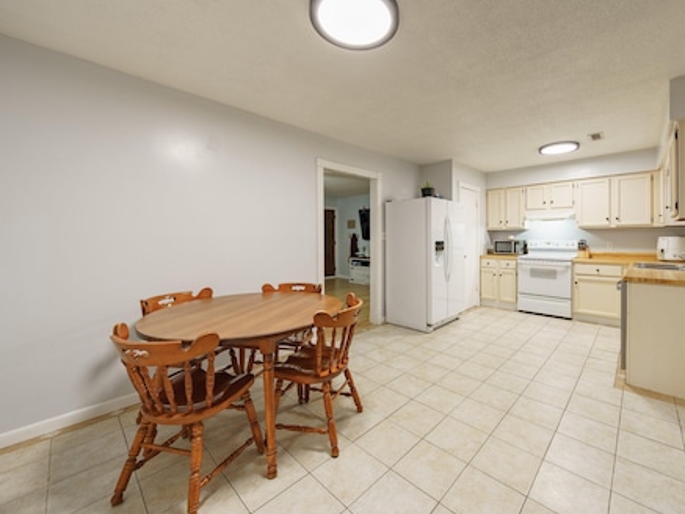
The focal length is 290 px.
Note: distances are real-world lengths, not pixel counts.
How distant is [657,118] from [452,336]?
126 inches

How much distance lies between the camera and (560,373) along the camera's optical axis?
2.36 meters

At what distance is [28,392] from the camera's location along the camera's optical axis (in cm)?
230

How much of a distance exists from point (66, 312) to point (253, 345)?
4.83 ft

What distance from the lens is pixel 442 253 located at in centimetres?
374

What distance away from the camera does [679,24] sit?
1.24 metres

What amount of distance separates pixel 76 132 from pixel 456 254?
12.7 ft

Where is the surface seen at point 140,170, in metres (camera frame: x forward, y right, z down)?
(2.52, -1.45, -0.69)

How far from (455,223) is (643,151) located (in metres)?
2.76

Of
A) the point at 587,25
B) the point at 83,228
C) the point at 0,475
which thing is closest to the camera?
the point at 587,25

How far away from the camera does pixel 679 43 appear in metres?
1.37

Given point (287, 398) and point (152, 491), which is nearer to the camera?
point (152, 491)

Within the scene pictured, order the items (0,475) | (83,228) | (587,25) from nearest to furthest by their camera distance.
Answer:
(587,25) < (0,475) < (83,228)

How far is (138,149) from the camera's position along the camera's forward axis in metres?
2.51

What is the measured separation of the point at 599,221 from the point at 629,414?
304cm

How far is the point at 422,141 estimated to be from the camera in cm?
345

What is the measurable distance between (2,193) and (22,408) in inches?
52.1

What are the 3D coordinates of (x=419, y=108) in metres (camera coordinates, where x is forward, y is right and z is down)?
(2.57, 0.79, -1.42)

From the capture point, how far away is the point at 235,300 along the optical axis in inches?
97.1

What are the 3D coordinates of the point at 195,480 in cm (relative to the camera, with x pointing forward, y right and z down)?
(150, -59, 96)

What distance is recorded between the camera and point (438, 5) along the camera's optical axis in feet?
4.48

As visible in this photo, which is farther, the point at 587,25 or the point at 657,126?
the point at 657,126
